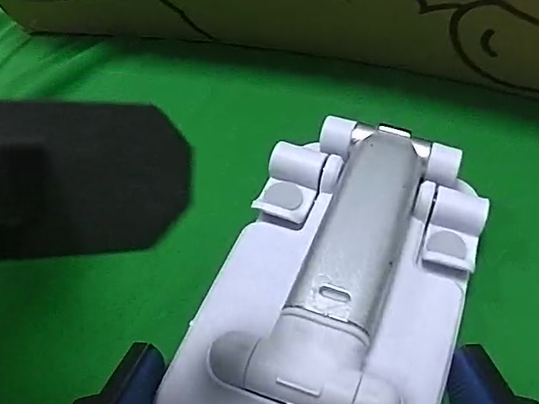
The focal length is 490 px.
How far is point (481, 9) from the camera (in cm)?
14.6
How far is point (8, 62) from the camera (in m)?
0.239
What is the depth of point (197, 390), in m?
0.105
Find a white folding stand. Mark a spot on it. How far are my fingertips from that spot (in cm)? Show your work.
Where the fingertips would meet: at (308, 351), depth ≈ 12.9 cm
White folding stand: at (307, 372), depth ≈ 10.1 cm
Forward = object depth − fingertip depth = 10.1 − 12.9 = -2.8 cm
Right of the fingertips ≈ 0.0 cm
Down from the fingertips ≈ -0.3 cm
Total distance = √(forward² + right² + down²) = √((-2.8)² + 0.0² + (-0.3)²) = 2.8 cm
